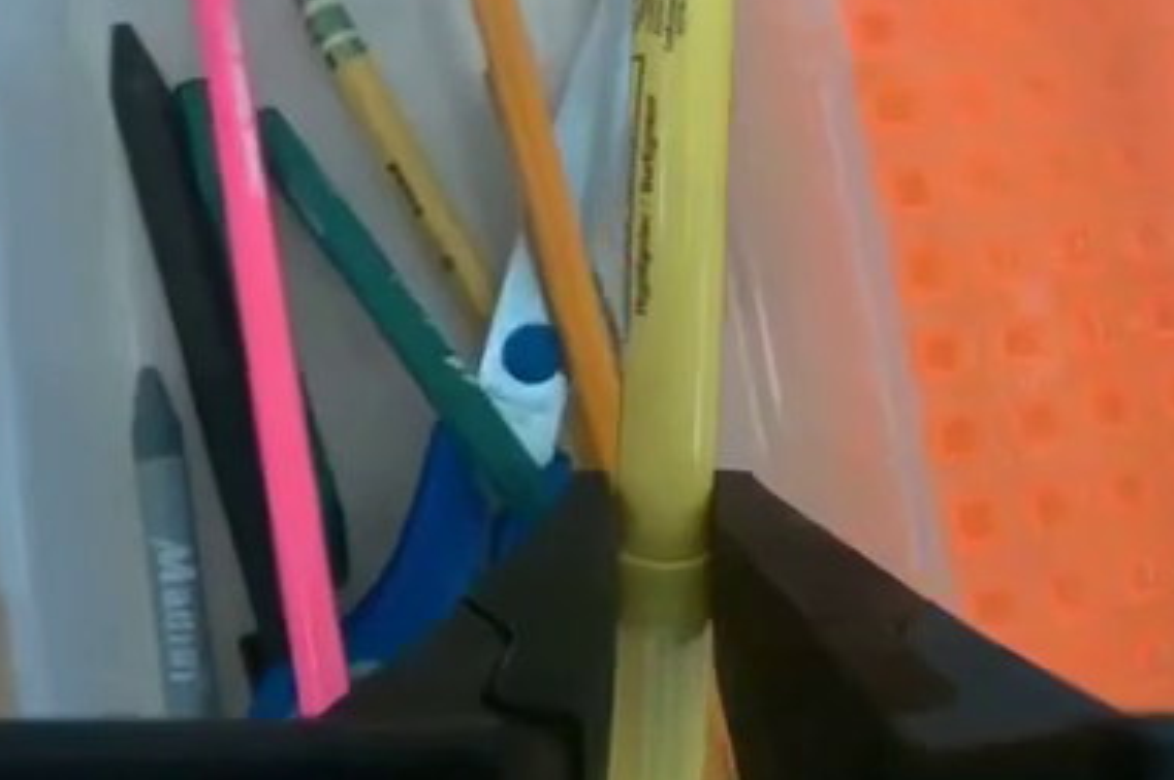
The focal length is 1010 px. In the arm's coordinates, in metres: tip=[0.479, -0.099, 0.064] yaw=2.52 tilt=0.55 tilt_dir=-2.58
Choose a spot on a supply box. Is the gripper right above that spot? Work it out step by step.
Supply box: at (60, 242)
Going straight down, the gripper lands at: (523, 505)
Gap right in the picture ~ -0.080 m
Gap up in the picture ~ 0.043 m
Picture right, in the arm's axes = (cos(yaw), sin(yaw)) = (cos(2.52), sin(2.52)) = (-0.813, 0.582)
Picture up, in the arm's axes = (-sin(yaw), cos(yaw)) = (-0.582, -0.813)
Move = gap right * picture right + gap up * picture up = -0.080 * (-0.813, 0.582) + 0.043 * (-0.582, -0.813) = (0.040, -0.082) m
Target = tip + move = (0.479, -0.099) + (0.040, -0.082) = (0.519, -0.181) m
Distance to move = sqrt(0.040**2 + (-0.082)**2) = 0.091 m
Lined up (within 0.02 m)? 0.091 >= 0.02, so no
